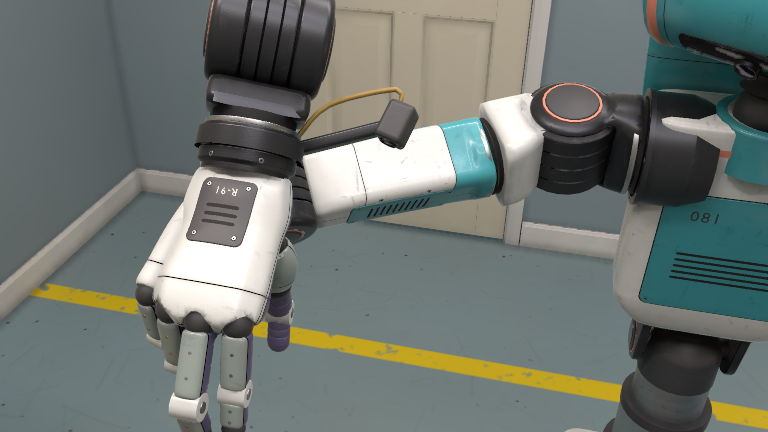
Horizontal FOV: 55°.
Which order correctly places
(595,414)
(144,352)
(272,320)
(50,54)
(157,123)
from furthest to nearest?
1. (157,123)
2. (50,54)
3. (144,352)
4. (595,414)
5. (272,320)

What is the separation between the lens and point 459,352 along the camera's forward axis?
7.224ft

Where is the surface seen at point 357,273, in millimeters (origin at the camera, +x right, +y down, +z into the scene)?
(-92, 200, 2538)

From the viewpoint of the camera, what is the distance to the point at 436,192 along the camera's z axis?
76.3 centimetres

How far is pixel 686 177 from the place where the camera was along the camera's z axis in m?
0.75

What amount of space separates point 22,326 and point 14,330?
2.5 centimetres

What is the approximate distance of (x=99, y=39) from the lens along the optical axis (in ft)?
8.55

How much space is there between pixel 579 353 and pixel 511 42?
1.00 m

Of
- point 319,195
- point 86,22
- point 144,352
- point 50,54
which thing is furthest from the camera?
point 86,22

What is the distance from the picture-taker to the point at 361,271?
8.361 ft

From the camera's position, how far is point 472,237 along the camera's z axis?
2.75 metres

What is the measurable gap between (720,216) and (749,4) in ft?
0.81

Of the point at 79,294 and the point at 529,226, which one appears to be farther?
the point at 529,226

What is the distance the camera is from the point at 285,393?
2044 millimetres

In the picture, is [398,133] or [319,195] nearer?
[398,133]

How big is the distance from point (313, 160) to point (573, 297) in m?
1.86

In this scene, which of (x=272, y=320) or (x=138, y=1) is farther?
(x=138, y=1)

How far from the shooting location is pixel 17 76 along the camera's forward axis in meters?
2.23

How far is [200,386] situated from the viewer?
15.58 inches

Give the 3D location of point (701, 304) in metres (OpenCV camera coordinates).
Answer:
(0.373, 0.104, 0.859)

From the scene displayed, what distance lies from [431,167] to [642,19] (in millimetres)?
1720

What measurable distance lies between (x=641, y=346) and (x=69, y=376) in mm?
1697

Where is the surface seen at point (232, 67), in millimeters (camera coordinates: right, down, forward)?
(-89, -88, 431)
